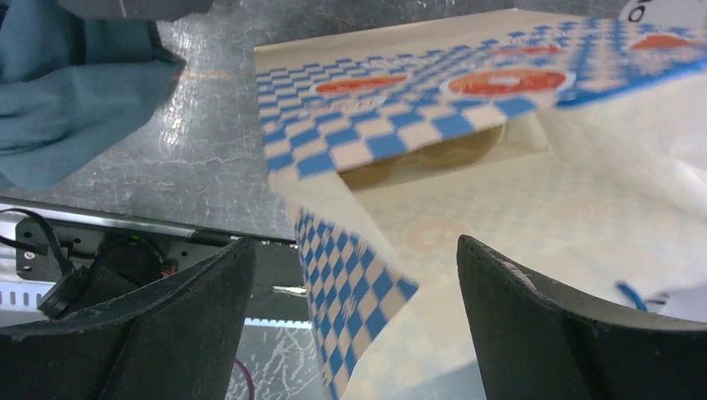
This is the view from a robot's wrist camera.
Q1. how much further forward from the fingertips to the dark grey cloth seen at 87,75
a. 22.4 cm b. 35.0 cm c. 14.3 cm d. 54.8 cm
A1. c.

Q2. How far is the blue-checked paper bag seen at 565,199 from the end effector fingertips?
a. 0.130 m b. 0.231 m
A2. b.

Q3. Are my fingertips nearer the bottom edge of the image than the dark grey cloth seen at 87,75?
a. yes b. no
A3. a.

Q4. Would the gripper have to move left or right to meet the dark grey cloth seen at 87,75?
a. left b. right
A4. a.

